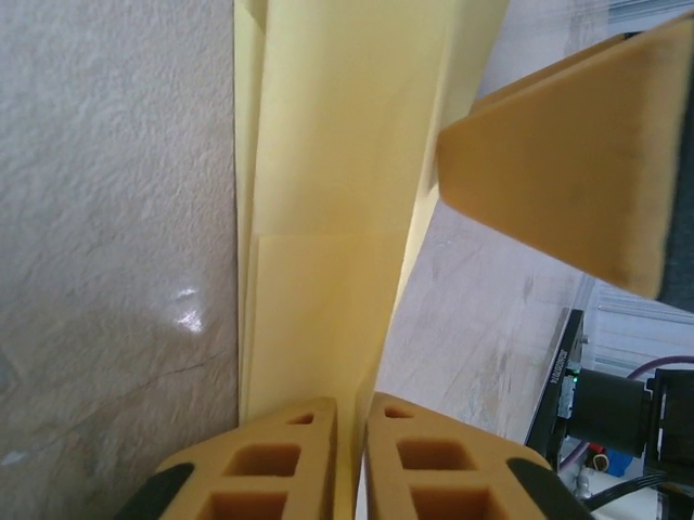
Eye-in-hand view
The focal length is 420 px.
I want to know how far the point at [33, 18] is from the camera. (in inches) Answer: 2.0 in.
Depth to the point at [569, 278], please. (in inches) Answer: 16.1 in.
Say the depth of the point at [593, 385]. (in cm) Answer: 35.9 cm.
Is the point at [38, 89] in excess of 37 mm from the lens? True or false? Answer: True.
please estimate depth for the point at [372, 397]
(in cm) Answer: 8.8 cm.
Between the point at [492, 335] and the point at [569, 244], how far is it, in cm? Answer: 16.2 cm.
